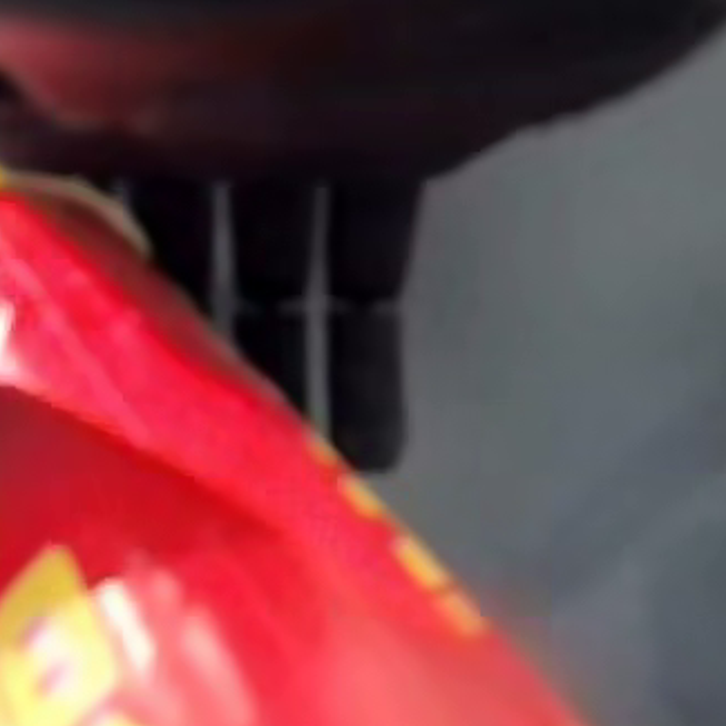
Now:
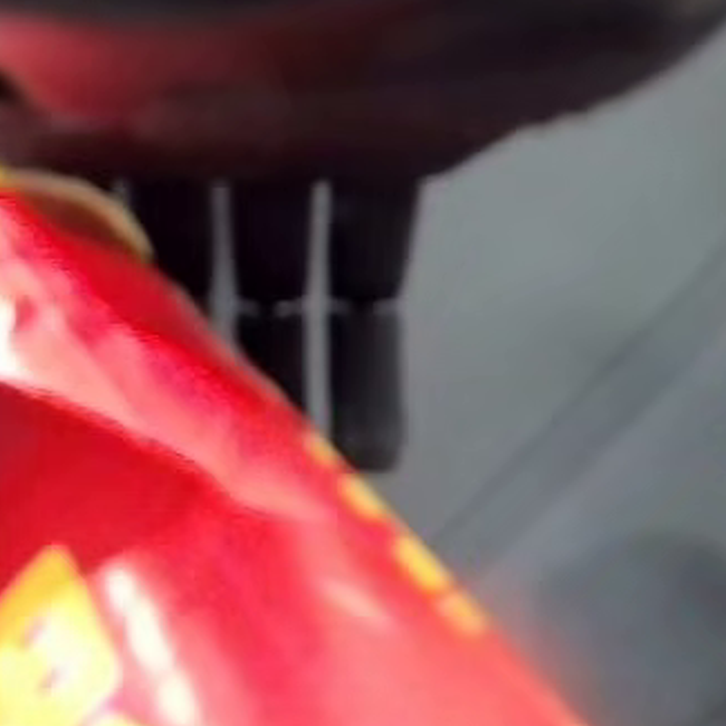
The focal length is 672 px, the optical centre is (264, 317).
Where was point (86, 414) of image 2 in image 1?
moved
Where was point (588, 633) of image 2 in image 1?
out of view
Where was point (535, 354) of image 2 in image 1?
[718, 342]
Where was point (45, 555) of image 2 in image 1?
moved
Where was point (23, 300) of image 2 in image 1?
moved
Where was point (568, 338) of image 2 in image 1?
out of view
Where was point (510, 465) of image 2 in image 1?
[682, 462]
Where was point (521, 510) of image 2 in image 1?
[693, 509]
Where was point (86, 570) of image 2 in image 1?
moved
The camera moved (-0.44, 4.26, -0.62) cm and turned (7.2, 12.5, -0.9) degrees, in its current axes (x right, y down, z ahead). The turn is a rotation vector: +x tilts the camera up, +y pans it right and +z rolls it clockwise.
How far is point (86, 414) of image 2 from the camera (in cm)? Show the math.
Match in image 1: it moved, so can't triangulate
Estimated depth ≈ 7.1 cm
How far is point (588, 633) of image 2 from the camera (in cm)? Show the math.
Match in image 1: out of view, so can't triangulate
Estimated depth ≈ 40.7 cm
